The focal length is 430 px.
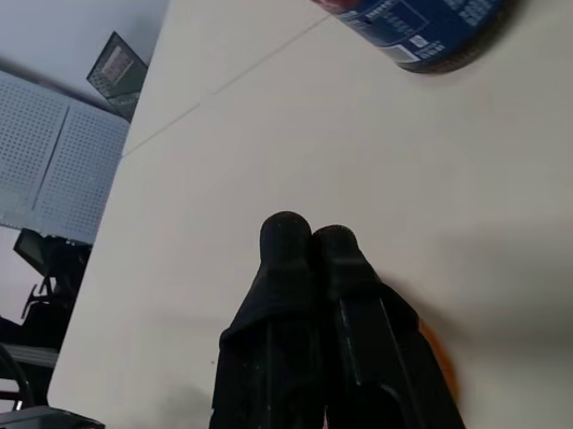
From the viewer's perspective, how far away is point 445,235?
151mm

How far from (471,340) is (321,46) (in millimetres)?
195

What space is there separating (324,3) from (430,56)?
44mm

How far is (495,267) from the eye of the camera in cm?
13.3

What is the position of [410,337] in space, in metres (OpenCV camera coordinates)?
(0.020, 0.020, 0.068)

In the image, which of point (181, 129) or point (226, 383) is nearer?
point (226, 383)

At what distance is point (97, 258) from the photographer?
0.598 metres

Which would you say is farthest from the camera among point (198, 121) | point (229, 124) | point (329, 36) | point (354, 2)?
point (198, 121)

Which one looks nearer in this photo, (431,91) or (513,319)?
(513,319)

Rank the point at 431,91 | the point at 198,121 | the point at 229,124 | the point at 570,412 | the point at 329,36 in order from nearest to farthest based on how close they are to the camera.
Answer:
1. the point at 570,412
2. the point at 431,91
3. the point at 329,36
4. the point at 229,124
5. the point at 198,121

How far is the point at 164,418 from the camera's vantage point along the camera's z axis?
28.1 centimetres

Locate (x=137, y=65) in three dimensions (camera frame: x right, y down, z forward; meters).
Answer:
(-0.344, -0.345, 0.962)

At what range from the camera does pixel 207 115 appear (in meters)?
0.397

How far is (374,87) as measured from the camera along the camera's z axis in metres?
0.208

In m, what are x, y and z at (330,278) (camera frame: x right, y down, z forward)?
(0.008, 0.011, 0.076)

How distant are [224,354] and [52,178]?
1543 millimetres

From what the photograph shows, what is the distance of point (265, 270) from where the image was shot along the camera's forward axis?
79 millimetres

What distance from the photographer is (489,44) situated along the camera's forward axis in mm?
161

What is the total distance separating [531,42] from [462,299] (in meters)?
0.090

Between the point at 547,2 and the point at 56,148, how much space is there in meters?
1.537

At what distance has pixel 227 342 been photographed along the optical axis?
6.8 centimetres

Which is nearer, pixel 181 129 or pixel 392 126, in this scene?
pixel 392 126

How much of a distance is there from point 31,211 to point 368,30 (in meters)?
1.479
